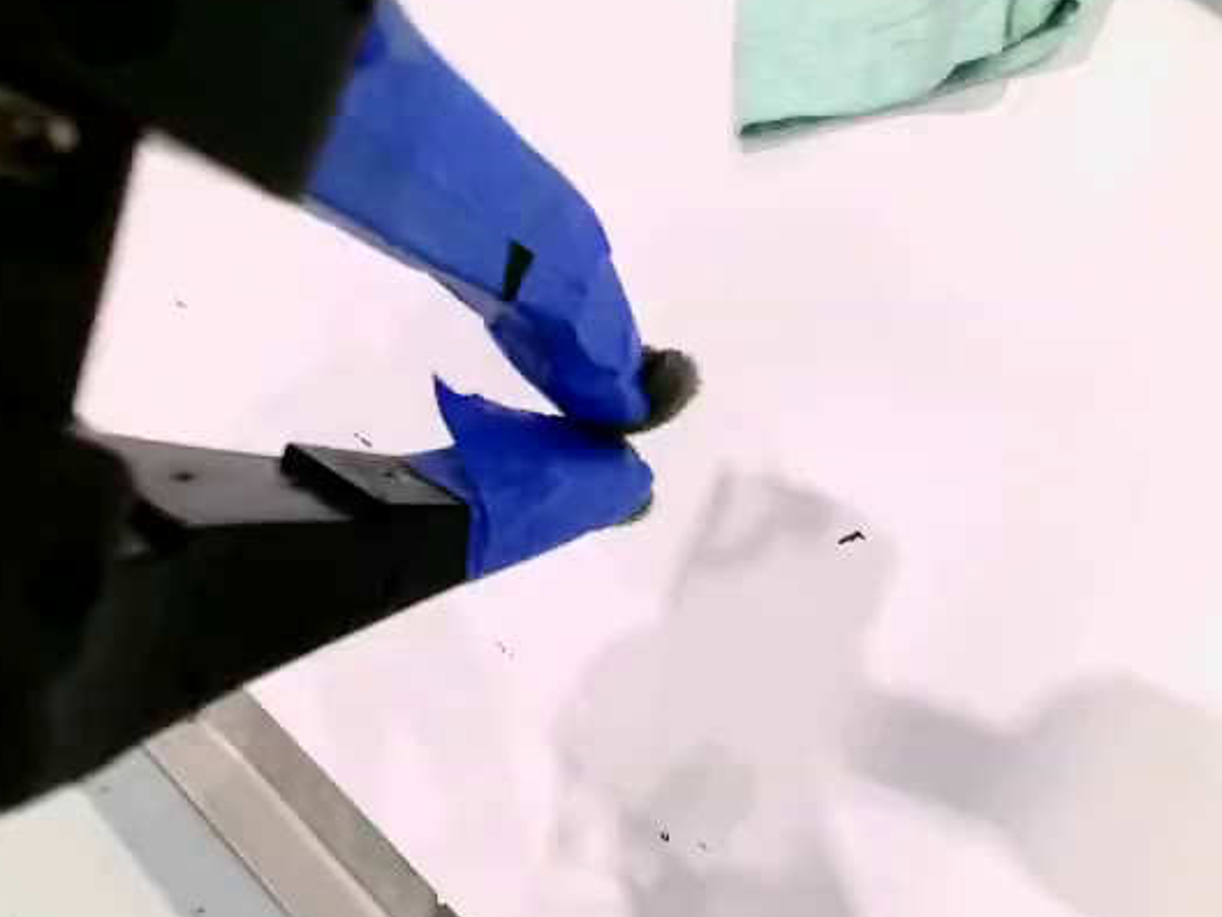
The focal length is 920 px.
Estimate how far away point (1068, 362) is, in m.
0.14
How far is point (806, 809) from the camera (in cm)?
17.4
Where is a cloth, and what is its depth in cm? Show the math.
Pixel: (836, 42)
Edge pixels: (737, 50), (1054, 50)
Apparent size = 1054 - 737 = 317 px
Actual size ≈ 5.4 cm
Depth = focal length × actual size / apparent size = 920 × 5.4 / 317 = 15.7 cm
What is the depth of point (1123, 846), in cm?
14.2
